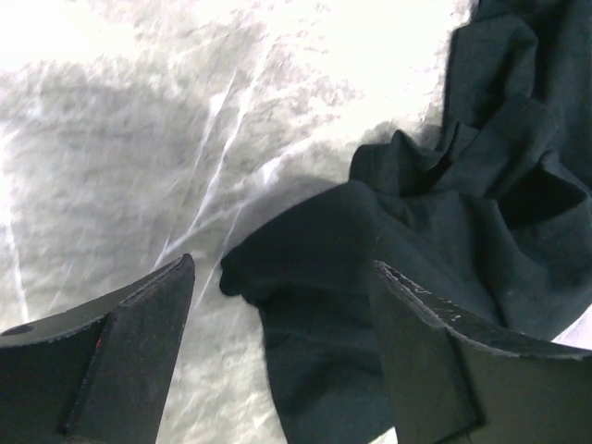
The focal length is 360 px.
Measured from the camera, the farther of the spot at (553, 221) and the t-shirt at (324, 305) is the spot at (553, 221).
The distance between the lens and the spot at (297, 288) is 17.6 centimetres.
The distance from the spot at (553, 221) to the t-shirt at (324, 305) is 15.0 centimetres.
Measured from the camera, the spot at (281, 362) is 22.0 centimetres away.
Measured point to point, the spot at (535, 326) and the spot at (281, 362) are 15.6 centimetres apart.
